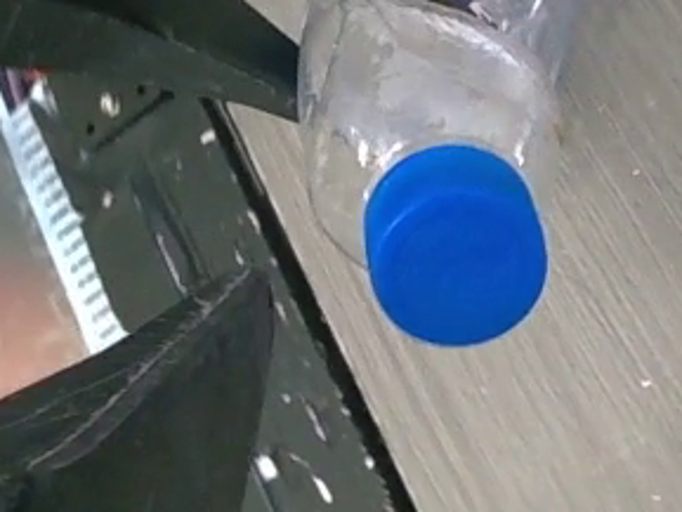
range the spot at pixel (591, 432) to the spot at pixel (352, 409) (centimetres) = 12.5
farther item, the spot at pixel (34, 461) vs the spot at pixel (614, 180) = spot at pixel (614, 180)
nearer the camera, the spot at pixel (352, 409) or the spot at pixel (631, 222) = spot at pixel (631, 222)
